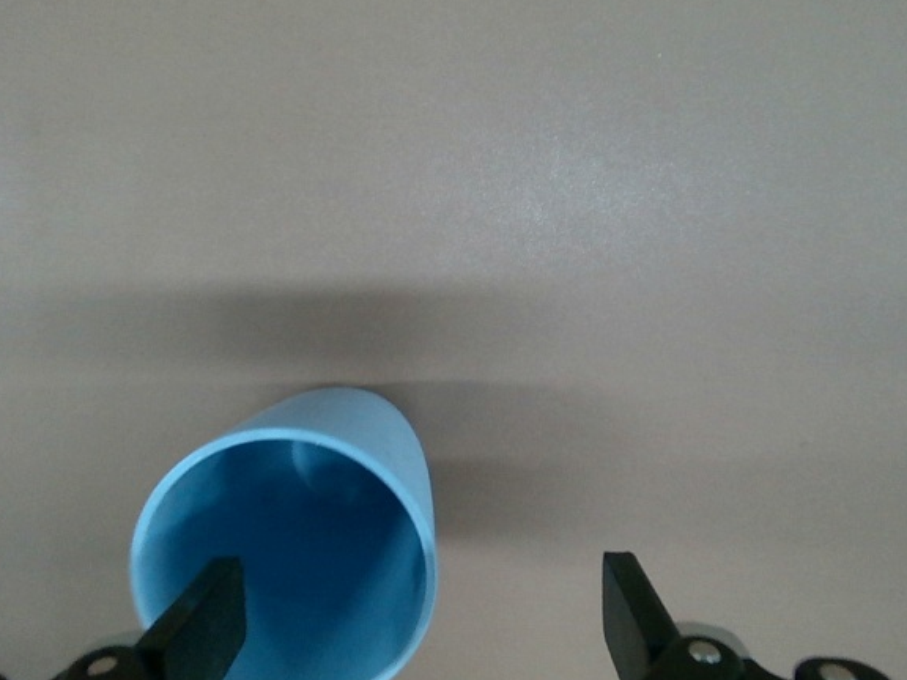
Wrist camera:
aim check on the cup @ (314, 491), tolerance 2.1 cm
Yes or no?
no
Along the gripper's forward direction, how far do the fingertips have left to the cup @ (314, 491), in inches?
3.5
